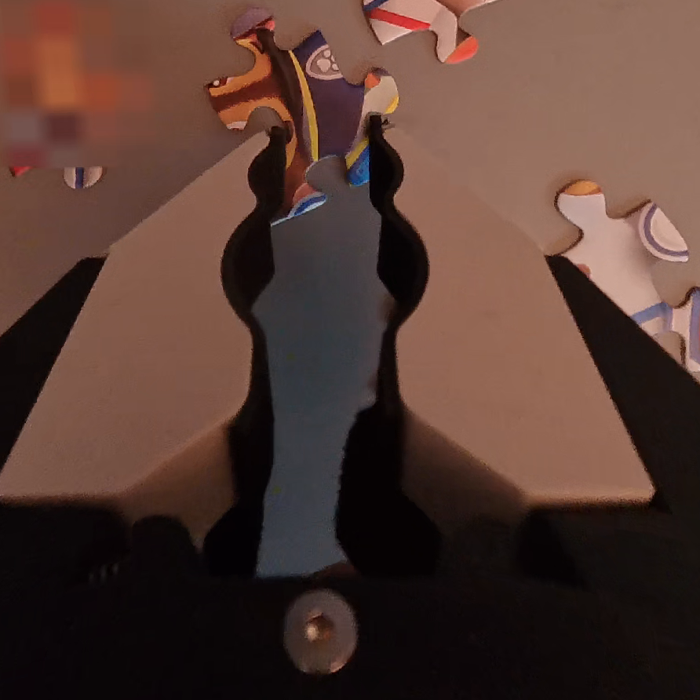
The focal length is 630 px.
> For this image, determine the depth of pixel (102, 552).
Approx. 0.066 m
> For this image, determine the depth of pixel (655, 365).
Approx. 0.081 m
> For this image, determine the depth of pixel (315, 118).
Approx. 0.146 m
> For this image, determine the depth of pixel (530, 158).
Approx. 0.148 m
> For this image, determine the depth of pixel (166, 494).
Approx. 0.070 m
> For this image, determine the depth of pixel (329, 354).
Approx. 0.158 m
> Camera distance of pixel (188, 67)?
Approx. 0.143 m
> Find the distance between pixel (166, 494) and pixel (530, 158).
Approx. 0.118 m
